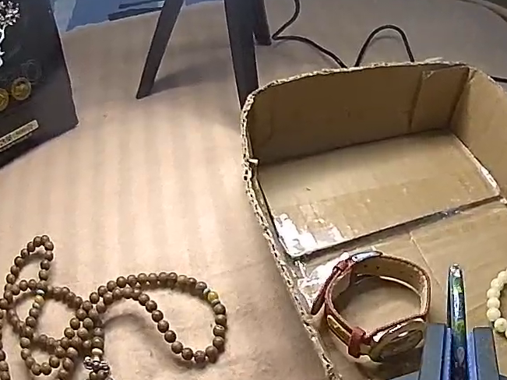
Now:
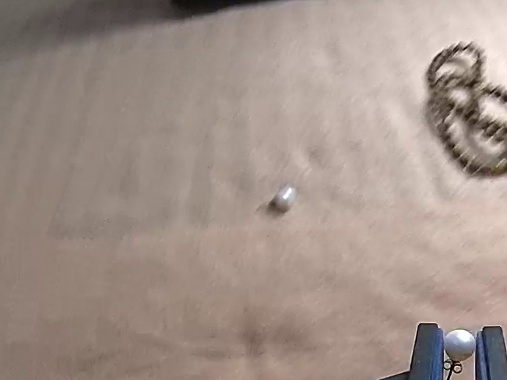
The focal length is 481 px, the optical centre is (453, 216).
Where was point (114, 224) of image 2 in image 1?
out of view
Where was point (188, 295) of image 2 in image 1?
out of view
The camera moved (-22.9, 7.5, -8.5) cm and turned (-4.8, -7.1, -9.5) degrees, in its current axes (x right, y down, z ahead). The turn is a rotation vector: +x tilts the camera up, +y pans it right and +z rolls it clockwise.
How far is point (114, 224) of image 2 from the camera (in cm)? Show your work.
Match in image 1: out of view, so can't triangulate
Estimated depth ≈ 20.0 cm
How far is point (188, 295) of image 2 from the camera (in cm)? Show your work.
Match in image 1: out of view, so can't triangulate
Estimated depth ≈ 19.6 cm
